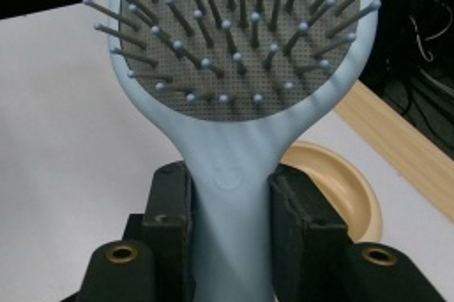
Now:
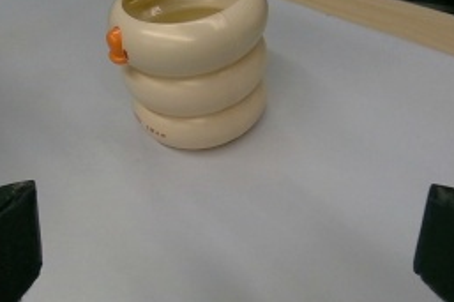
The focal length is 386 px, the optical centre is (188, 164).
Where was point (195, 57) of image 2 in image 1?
hidden
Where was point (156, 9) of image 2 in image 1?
hidden
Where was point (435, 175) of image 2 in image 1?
out of view
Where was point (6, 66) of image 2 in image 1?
[74, 117]
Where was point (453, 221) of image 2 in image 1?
on the gripper
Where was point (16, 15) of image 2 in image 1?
[90, 48]
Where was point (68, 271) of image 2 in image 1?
out of view
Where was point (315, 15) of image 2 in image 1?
[386, 167]
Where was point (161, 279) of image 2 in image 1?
out of view
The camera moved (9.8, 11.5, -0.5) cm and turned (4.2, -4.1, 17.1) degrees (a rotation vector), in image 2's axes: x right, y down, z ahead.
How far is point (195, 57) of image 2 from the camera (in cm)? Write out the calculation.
Match in image 1: hidden, so can't triangulate
Depth ≈ 21.9 cm
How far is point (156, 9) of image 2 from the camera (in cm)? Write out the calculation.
Match in image 1: hidden, so can't triangulate
Depth ≈ 27.9 cm
